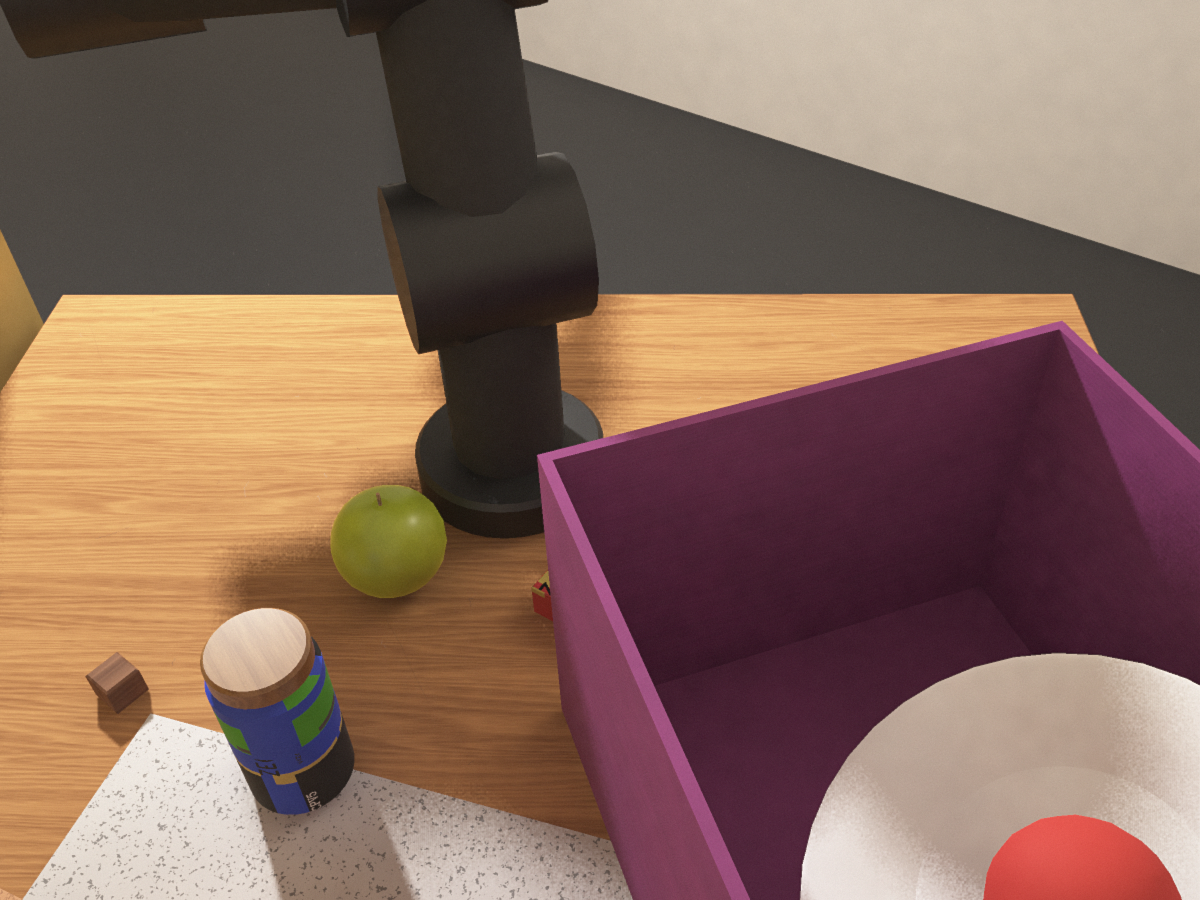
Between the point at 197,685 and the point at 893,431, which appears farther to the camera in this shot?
the point at 197,685

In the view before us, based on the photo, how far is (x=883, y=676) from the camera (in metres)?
0.72

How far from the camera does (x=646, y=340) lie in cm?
97.7

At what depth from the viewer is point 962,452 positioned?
2.173 feet

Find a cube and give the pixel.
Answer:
(117,682)

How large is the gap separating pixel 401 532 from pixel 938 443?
338 mm

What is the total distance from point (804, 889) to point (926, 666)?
0.25m

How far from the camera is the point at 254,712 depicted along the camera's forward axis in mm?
591

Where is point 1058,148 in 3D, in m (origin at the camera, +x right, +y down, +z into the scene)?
(0.965, -0.635, 2.398)

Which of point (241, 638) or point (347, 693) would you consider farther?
point (347, 693)

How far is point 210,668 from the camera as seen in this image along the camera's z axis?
0.59 metres

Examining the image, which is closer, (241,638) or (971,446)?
(241,638)

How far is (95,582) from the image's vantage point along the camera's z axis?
0.80 m

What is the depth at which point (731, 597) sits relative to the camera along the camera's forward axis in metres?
0.68

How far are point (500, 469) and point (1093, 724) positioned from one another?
43.0 cm

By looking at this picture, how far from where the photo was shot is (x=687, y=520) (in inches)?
24.44

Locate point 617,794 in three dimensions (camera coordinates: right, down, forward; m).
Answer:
(0.009, 0.176, 0.581)

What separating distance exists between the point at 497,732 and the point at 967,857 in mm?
300
